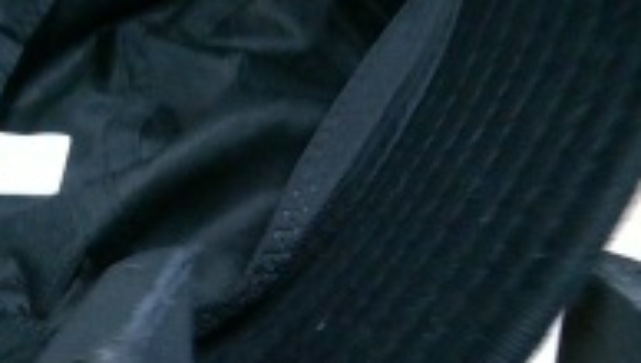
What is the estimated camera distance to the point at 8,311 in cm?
22.1

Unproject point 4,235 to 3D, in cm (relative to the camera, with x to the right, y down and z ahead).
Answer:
(-10.5, 1.8, 23.7)

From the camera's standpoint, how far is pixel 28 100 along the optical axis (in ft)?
0.88

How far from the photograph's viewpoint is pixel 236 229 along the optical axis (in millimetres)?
226

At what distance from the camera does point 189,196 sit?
9.21 inches

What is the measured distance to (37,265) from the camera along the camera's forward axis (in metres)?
0.23

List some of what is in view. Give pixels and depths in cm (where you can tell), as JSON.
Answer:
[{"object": "small white tag", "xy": [24, 163], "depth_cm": 25.3}, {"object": "hat", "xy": [160, 107]}]

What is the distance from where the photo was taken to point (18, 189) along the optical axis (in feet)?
0.81

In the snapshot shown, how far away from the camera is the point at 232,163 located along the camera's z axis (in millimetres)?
238

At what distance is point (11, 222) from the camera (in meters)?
0.24
